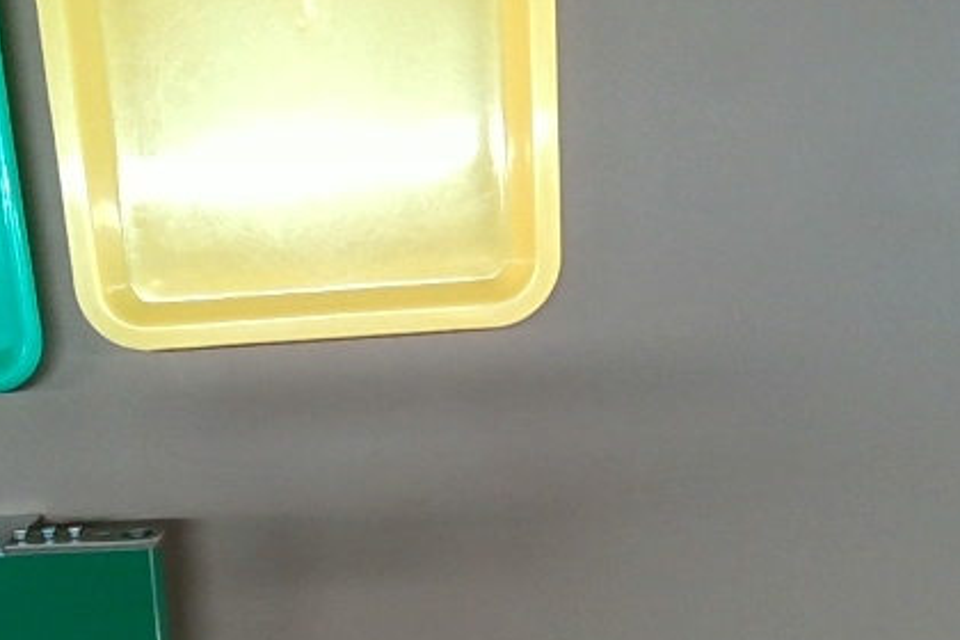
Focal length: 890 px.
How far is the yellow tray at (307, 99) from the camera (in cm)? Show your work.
True span ≈ 26.3 cm
Edges: (56, 125), (556, 113)
Apparent span = √((556 - 56)² + (125 - 113)²) = 500 px
Distance = focal length × true span / apparent span = 890 × 26.3 / 500 = 46.8 cm
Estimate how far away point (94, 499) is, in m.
0.534
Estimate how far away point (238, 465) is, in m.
0.531
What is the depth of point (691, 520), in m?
0.544
